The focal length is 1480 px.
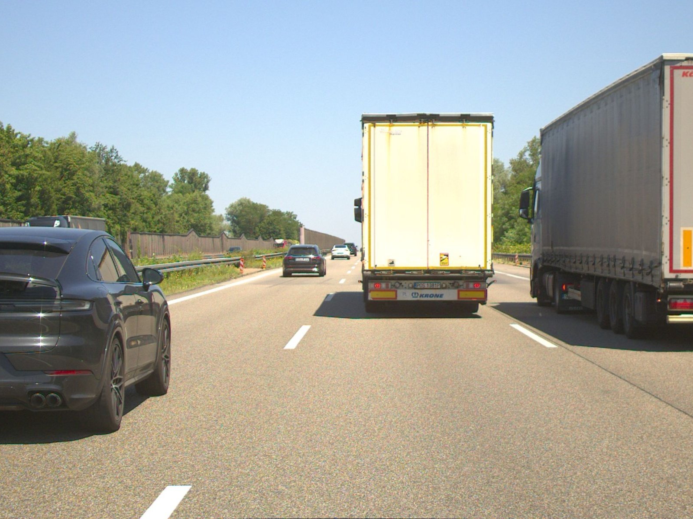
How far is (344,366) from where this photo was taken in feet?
59.2

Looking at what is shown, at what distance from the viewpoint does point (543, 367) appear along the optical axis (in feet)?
58.9

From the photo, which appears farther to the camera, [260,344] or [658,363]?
[260,344]

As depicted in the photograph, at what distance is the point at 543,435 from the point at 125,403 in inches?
139

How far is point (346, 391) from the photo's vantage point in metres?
15.0

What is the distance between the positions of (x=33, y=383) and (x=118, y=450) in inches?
71.0

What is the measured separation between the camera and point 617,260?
971 inches

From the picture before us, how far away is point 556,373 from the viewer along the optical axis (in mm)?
17141

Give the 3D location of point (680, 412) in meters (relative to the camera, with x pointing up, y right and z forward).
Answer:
(-1.34, 2.95, 13.11)

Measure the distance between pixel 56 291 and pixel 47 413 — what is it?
118cm

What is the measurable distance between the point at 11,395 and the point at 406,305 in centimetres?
2177

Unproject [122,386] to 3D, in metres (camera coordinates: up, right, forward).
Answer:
(-1.02, -1.80, 11.95)

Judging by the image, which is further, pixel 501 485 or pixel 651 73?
pixel 651 73

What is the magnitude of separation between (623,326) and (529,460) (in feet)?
47.1

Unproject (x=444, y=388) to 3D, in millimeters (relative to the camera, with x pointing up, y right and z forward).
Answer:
(-1331, 1013, 15420)

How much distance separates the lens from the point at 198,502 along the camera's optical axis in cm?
875

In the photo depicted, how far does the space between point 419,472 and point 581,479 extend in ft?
3.45

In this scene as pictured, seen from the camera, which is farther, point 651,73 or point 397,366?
point 651,73

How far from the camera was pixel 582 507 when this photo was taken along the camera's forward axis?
857 centimetres

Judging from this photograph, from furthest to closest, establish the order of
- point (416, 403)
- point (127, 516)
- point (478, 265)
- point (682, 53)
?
point (478, 265) > point (682, 53) > point (416, 403) > point (127, 516)

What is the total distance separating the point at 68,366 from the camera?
984 centimetres

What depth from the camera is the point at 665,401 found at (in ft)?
46.1

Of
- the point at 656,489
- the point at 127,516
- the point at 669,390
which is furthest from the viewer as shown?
the point at 669,390
